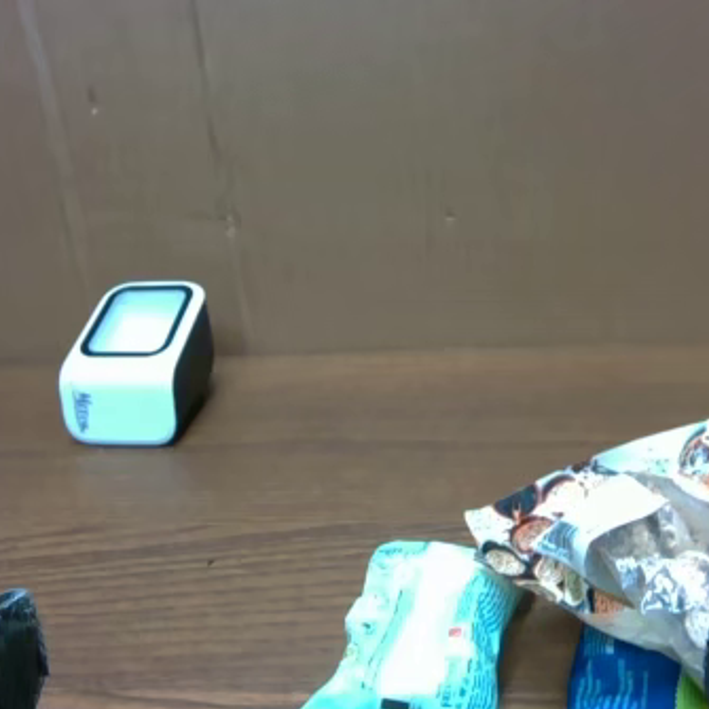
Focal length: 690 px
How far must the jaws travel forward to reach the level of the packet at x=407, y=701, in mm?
110
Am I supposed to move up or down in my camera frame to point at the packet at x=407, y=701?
down
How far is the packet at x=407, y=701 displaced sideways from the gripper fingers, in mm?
13 right
